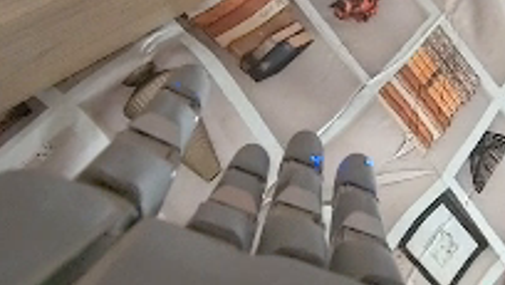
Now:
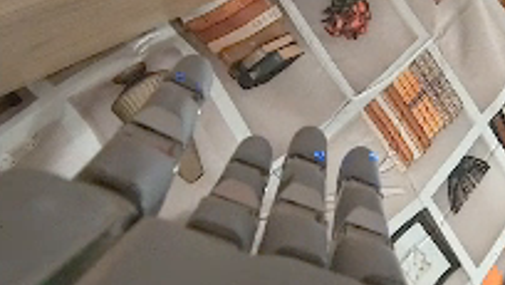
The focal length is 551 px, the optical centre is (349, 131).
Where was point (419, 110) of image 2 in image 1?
[435, 89]
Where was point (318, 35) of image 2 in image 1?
[327, 21]
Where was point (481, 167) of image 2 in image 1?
[502, 142]
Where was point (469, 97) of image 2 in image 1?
[485, 72]
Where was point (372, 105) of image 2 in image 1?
[387, 87]
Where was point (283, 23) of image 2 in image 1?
[291, 11]
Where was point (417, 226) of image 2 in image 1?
[441, 208]
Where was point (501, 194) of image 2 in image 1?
out of view
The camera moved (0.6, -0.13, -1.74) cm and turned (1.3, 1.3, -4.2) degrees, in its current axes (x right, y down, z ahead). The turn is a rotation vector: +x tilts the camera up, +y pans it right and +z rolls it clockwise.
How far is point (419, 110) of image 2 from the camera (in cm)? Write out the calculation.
In image 1: (435, 89)
Lens distortion: small
Without the rotation = (435, 89) rotated by (-1.3, -1.3, 4.2) degrees = (425, 108)
Disparity in x = 425 - 419 = 6 px, too small to triangulate
Estimated depth ≈ 83.0 cm
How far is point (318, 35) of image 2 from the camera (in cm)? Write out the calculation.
In image 1: (327, 21)
Lens distortion: small, but non-square pixels can throw off triangulation
Estimated depth ≈ 76.5 cm
